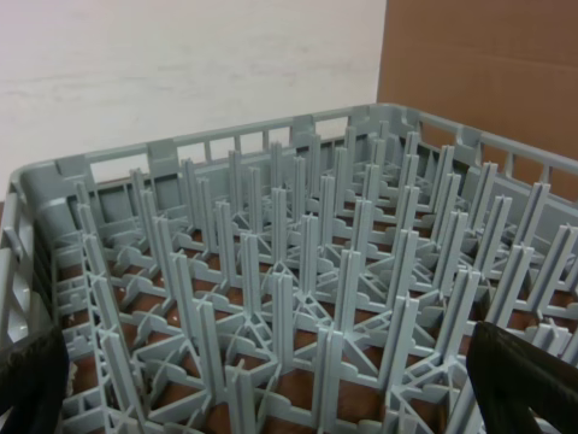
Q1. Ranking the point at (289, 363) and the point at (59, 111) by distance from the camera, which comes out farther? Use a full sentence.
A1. As for the point at (289, 363) and the point at (59, 111), the farther away is the point at (59, 111).

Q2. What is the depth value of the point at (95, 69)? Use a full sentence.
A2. The point at (95, 69) has a depth from the camera of 501 mm.

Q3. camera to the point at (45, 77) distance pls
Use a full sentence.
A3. The point at (45, 77) is at a depth of 479 mm.

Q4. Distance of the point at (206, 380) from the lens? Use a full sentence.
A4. Relative to the camera, the point at (206, 380) sits at a depth of 252 mm.

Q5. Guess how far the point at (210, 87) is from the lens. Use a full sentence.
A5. The z-distance from the camera to the point at (210, 87) is 581 mm.

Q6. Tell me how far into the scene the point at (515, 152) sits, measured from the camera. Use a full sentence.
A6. The point at (515, 152) is at a depth of 418 mm.

